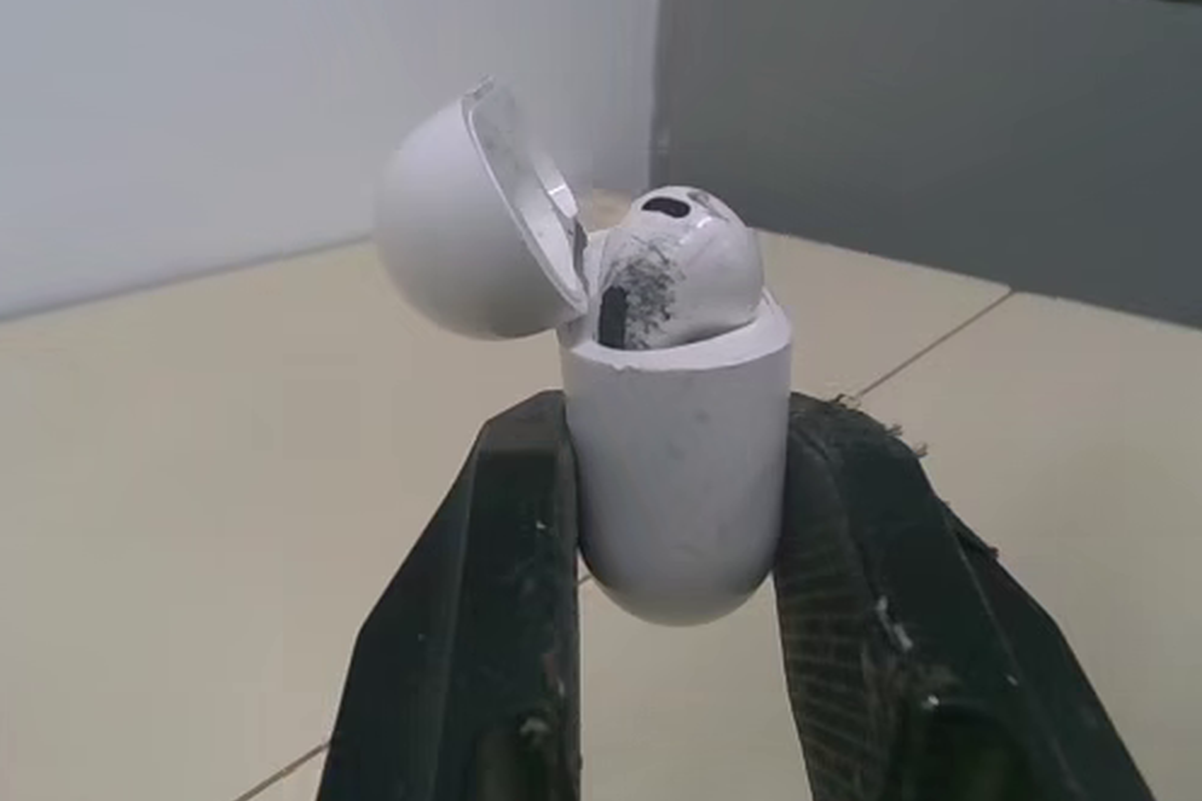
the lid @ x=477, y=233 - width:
1.7 cm.
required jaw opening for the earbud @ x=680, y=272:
1.3 cm.
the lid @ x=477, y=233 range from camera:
7.5 cm.
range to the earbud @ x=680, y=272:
7.7 cm.
